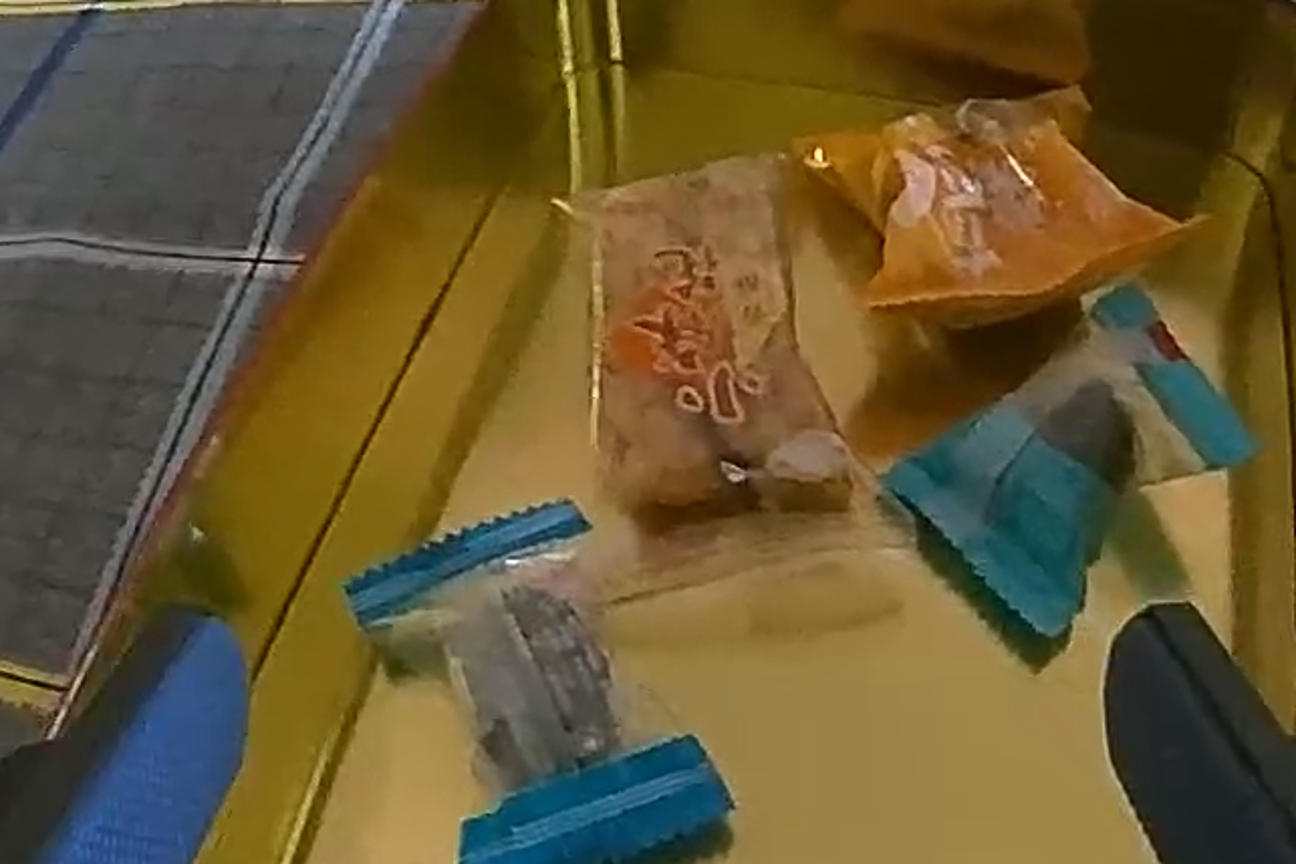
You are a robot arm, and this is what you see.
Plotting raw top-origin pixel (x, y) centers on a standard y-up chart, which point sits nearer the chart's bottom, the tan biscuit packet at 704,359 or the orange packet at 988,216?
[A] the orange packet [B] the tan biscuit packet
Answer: A
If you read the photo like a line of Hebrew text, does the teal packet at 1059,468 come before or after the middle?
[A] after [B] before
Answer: B
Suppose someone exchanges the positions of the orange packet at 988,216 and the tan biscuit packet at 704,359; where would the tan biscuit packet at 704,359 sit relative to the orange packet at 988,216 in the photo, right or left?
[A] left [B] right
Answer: B
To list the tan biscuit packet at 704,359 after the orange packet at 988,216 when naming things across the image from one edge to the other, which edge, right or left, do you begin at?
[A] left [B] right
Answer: B
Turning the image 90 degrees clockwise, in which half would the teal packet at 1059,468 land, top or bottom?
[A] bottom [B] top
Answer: A
